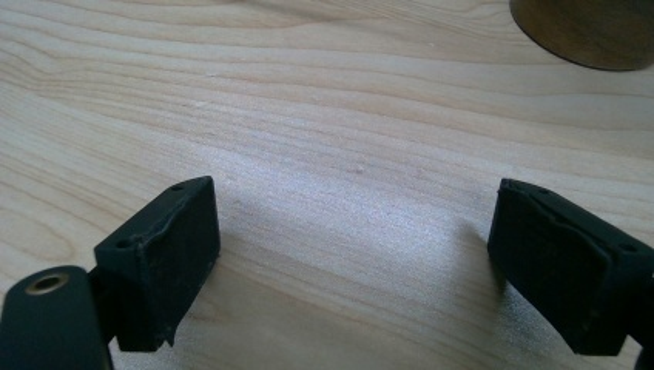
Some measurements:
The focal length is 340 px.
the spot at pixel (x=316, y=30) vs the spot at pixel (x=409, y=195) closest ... the spot at pixel (x=409, y=195)
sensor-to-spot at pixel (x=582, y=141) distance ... 0.118 meters
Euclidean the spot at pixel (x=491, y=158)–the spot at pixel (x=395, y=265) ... 0.052 meters
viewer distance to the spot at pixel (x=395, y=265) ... 0.098 meters
